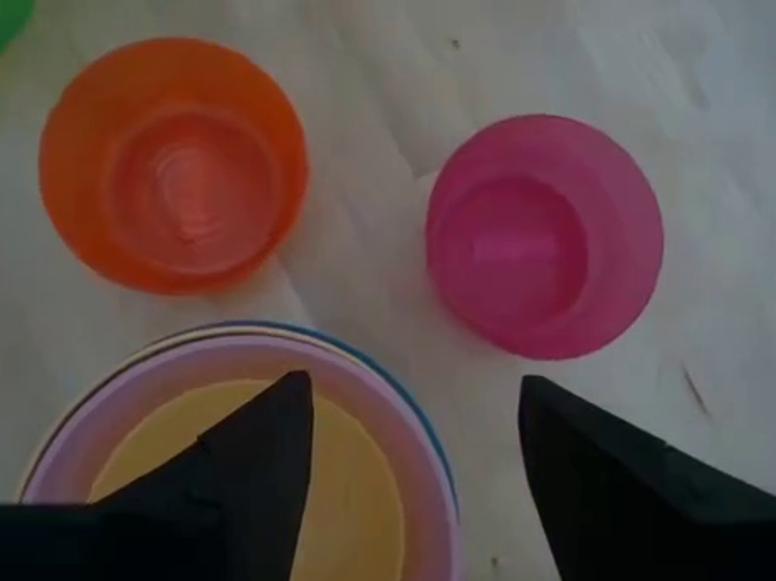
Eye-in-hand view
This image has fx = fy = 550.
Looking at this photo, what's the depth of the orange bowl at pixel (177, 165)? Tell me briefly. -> It's about 285 millimeters away.
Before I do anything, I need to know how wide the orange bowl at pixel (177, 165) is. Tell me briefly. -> Looks like 117 millimeters.
